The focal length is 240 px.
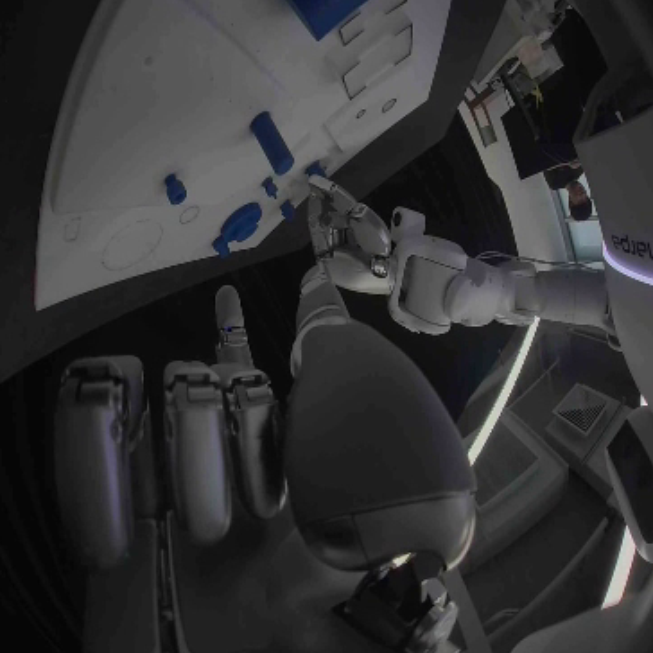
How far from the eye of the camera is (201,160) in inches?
5.59

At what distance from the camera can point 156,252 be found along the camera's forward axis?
216mm

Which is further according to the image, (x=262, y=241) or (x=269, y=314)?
(x=269, y=314)

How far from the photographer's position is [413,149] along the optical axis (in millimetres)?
586

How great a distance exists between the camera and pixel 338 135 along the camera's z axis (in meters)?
0.26

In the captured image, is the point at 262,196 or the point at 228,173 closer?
the point at 228,173

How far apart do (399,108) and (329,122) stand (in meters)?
0.14

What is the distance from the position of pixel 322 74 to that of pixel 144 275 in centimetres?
26.3

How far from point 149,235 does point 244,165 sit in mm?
106

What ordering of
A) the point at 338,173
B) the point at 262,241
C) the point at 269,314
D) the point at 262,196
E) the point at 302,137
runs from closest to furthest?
the point at 302,137 < the point at 262,196 < the point at 338,173 < the point at 262,241 < the point at 269,314

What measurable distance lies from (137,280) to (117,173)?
0.617ft

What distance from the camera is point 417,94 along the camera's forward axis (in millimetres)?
276

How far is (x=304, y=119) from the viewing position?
203mm

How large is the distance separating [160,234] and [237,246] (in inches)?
7.99

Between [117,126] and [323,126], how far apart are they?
21.7 centimetres

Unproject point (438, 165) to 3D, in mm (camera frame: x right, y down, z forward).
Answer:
(776, -859, 1430)

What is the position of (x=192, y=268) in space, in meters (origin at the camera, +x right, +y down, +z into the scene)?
(-0.210, -0.077, 0.341)

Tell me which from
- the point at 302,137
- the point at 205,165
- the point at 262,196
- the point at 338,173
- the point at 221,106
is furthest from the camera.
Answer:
the point at 338,173

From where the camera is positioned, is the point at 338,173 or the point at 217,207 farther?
the point at 338,173

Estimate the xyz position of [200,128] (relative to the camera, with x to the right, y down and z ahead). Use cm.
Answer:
(-7.3, -9.9, 11.5)

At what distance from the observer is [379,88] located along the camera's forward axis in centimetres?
21.2

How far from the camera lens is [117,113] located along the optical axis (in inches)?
2.59

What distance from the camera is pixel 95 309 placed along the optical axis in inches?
7.97
